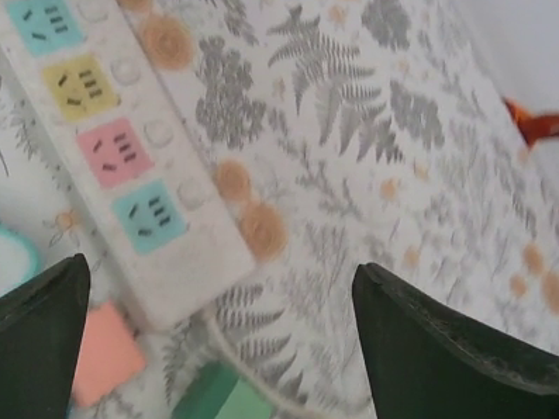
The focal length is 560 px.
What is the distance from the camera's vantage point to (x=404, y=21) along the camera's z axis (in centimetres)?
52.5

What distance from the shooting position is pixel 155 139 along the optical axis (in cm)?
32.4

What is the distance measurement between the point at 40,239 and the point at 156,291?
7.4cm

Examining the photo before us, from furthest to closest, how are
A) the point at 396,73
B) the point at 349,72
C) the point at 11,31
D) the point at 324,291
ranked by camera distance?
the point at 396,73
the point at 349,72
the point at 324,291
the point at 11,31

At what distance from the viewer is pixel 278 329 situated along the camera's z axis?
37.9 centimetres

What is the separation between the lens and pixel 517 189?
56.2cm

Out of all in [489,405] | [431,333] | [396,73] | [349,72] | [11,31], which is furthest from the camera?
[396,73]

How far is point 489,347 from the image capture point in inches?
3.54

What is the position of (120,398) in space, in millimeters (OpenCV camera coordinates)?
(-91, 109, 311)

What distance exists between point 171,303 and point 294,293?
0.11 meters

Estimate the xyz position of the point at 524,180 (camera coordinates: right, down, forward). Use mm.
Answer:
(242, -29, 572)

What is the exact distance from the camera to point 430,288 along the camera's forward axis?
0.47 metres

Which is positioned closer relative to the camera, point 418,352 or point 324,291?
point 418,352

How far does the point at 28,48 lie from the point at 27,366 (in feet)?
0.80

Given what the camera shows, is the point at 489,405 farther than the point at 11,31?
No

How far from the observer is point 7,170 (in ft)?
0.99

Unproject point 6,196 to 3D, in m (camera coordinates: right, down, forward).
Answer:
(-0.154, -0.008, 0.298)

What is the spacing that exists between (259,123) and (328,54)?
0.10m

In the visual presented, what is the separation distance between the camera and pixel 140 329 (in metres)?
0.33

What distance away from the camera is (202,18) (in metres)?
0.40

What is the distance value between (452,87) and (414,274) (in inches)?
7.69

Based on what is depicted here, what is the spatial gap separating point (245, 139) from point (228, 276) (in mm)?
112

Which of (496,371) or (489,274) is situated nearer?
(496,371)
